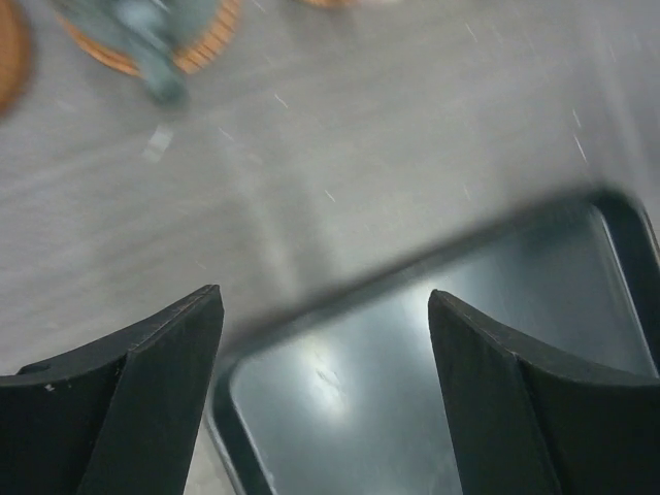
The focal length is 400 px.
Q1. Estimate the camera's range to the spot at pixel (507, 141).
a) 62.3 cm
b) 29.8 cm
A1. b

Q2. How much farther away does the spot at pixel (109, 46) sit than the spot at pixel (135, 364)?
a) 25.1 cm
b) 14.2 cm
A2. b

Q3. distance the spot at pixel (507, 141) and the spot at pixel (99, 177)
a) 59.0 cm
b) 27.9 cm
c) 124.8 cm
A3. b

